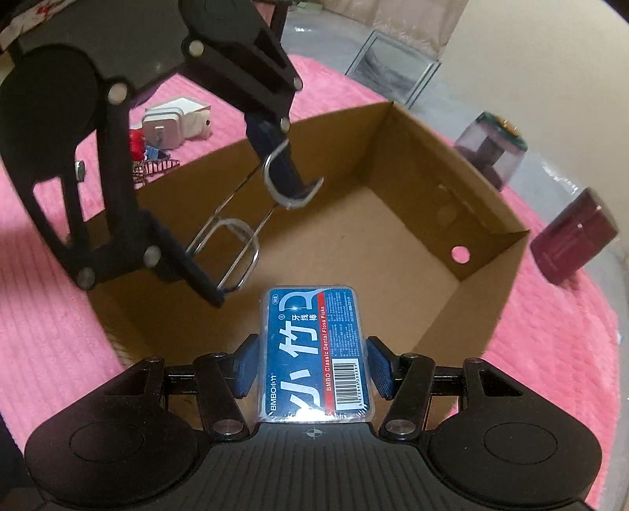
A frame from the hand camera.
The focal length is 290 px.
Question: How far off is the white charger at <172, 122> from whoever took this picture?
Answer: 341 millimetres

Question: Tell which is farther away: the green lid at <484, 117> or the open brown cardboard box at <483, 204>.
Answer: the green lid

Question: The spot at pixel <70, 325> — depth?
Answer: 205 millimetres

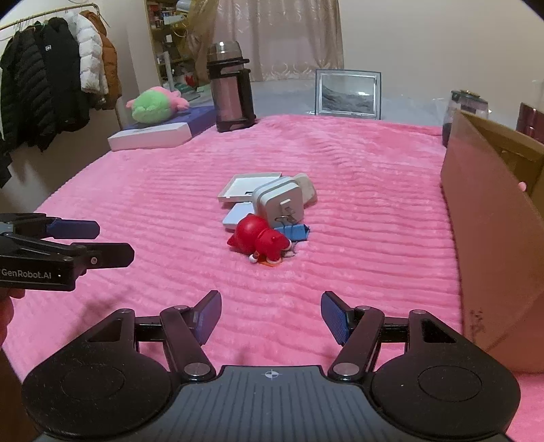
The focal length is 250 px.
Question: How far off is the blue binder clip at <296, 232> from whoever took this picture?
Answer: 314 millimetres

Question: Tell which is farther away: the spot at pixel <117, 219> or the white plug adapter at <278, 203>.
Answer: the spot at pixel <117, 219>

Question: The spot at pixel <458, 190> — depth?
Answer: 263 millimetres

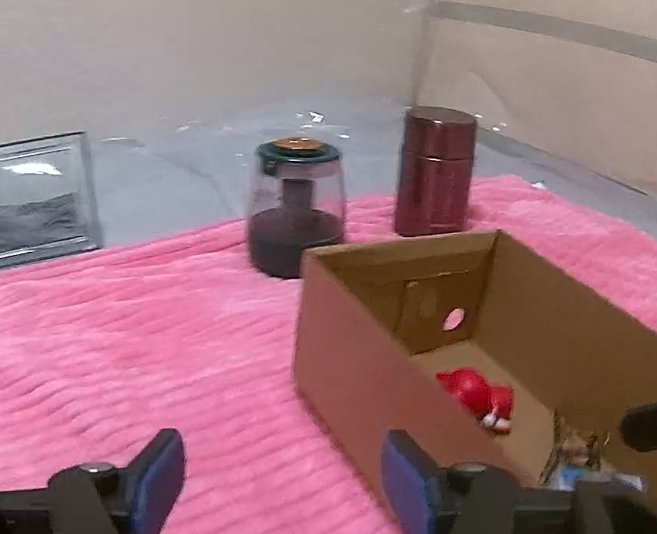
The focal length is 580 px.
Question: How far off is the green-lidded purple jar at <297, 208> from whoever took this picture?
Answer: 700 millimetres

Question: Tell which is farther away: the dark red flask at <437, 173> or the spot at pixel <626, 161>.
Answer: the spot at pixel <626, 161>

Question: The open cardboard box at <355, 336> — depth?
Answer: 398 millimetres

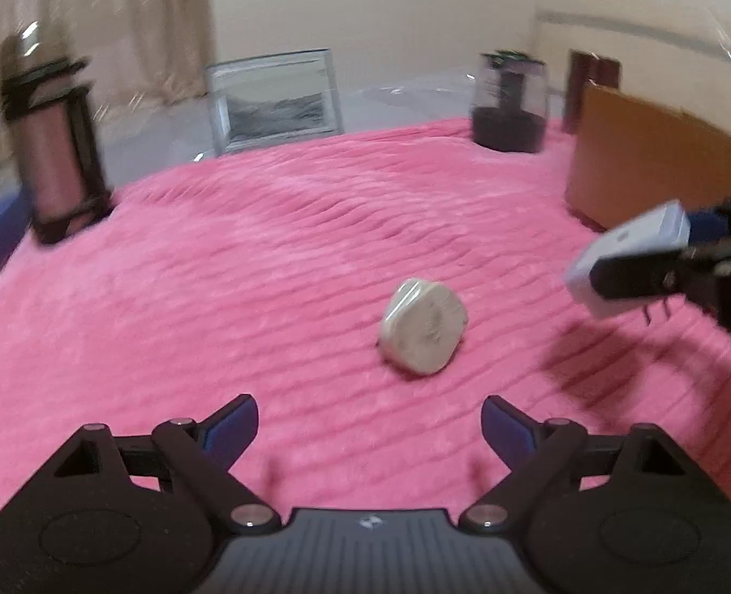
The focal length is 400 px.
Question: How far off is the cardboard box at <665, 172> from whoever took this picture?
Answer: 248 millimetres

Question: Tell which is farther away: the spot at pixel <324, 190> or the cream-coloured plug at <424, 326>.
Answer: the spot at pixel <324, 190>

Question: The spot at pixel <690, 358> — depth?
Answer: 208 millimetres

